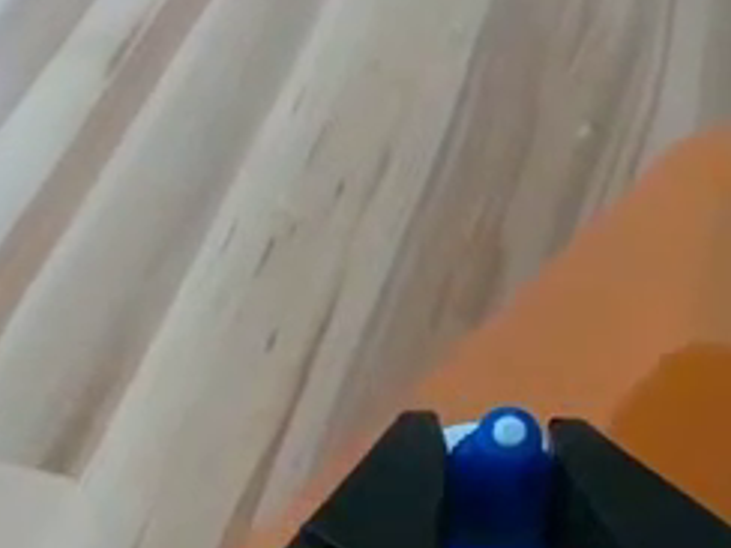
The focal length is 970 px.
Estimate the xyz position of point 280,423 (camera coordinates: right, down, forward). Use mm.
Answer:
(-22, 39, 251)

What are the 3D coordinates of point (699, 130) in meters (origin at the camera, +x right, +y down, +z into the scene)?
(0.104, -0.045, 0.298)

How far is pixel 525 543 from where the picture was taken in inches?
3.95

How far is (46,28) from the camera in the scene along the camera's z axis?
36.5cm

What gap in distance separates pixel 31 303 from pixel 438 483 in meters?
0.223

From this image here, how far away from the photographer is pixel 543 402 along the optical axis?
24.4 cm

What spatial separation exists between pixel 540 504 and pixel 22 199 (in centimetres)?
25.0

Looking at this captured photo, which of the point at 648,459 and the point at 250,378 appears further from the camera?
the point at 250,378

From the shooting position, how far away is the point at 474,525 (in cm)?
10.0

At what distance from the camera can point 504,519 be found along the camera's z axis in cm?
9.9

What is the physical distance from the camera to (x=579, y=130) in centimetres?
30.4

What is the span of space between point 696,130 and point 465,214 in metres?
0.079

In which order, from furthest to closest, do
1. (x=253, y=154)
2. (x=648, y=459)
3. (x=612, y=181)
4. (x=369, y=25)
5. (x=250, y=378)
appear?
(x=369, y=25)
(x=253, y=154)
(x=612, y=181)
(x=250, y=378)
(x=648, y=459)

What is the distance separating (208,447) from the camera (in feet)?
0.817

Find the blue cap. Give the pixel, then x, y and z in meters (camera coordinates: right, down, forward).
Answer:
[504,474], at (0.014, 0.021, 0.099)

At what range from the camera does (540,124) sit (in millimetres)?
308

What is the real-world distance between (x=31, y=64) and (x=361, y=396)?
0.187 meters

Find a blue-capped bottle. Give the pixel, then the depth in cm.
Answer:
(492, 540), 10.0 cm

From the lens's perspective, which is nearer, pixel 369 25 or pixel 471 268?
pixel 471 268
